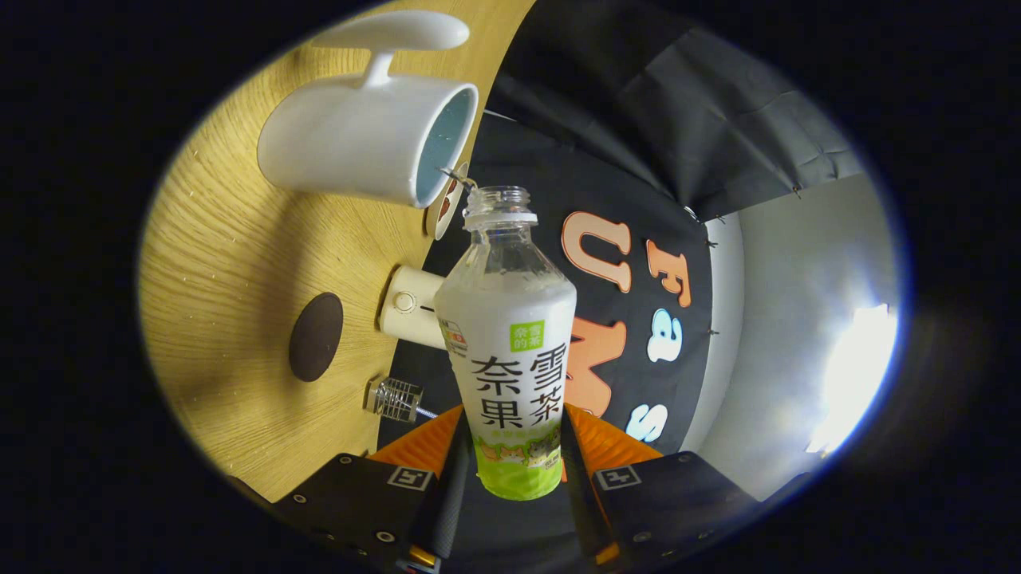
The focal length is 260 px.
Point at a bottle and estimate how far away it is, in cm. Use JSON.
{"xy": [505, 300], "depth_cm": 8.2}
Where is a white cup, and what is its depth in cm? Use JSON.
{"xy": [360, 136], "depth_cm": 5.9}
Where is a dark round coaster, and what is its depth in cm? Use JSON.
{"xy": [321, 320], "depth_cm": 18.0}
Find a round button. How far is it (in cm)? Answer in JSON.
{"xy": [402, 301], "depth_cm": 33.6}
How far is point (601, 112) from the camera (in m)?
0.734
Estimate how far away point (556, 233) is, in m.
0.807
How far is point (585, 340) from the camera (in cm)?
73.7
